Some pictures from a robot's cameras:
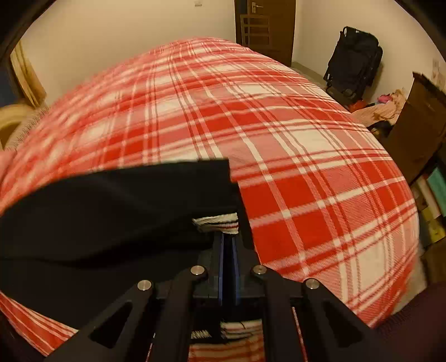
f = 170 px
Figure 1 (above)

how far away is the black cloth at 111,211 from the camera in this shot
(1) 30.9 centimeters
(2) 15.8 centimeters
(2) 15.8 centimeters
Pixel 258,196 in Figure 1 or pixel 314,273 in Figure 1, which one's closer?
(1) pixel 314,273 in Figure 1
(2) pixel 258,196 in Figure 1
(1) pixel 314,273 in Figure 1
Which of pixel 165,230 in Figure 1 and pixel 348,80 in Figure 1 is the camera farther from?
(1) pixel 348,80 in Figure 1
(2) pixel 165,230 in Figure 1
(1) pixel 348,80 in Figure 1
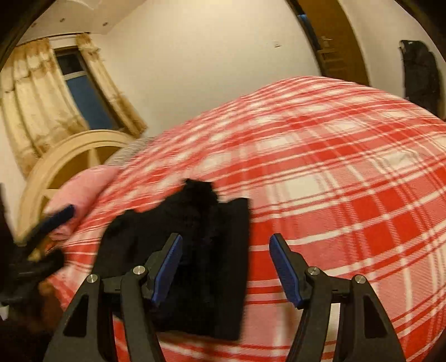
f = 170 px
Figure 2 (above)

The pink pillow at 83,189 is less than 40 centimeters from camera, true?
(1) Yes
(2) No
(2) No
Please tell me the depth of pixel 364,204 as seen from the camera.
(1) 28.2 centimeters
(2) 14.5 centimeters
(2) 14.5 centimeters
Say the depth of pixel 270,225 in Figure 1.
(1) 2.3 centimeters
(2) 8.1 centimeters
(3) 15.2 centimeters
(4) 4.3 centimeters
(3) 15.2 centimeters
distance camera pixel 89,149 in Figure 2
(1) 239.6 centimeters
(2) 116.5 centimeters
(2) 116.5 centimeters
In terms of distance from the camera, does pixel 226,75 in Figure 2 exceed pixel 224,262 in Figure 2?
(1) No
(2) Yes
(2) Yes
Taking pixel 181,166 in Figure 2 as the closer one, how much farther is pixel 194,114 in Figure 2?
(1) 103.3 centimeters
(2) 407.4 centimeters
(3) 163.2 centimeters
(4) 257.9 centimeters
(3) 163.2 centimeters
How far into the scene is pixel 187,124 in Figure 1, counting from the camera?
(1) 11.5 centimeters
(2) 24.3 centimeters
(2) 24.3 centimeters
